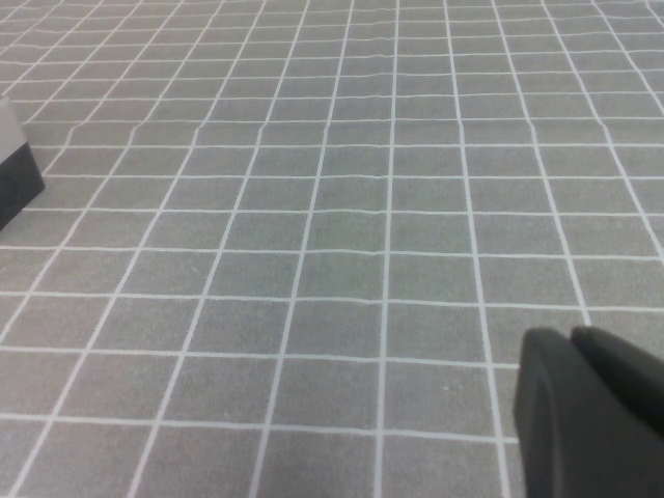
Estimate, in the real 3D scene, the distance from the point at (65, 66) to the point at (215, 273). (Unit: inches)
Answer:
13.6 in
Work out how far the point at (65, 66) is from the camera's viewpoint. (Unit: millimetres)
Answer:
The camera is 572 mm from the point at (65, 66).
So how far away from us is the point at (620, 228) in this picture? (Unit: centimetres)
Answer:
It's 33.5 cm away.
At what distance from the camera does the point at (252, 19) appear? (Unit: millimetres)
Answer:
It's about 622 mm away.
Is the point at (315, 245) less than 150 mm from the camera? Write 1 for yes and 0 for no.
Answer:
0
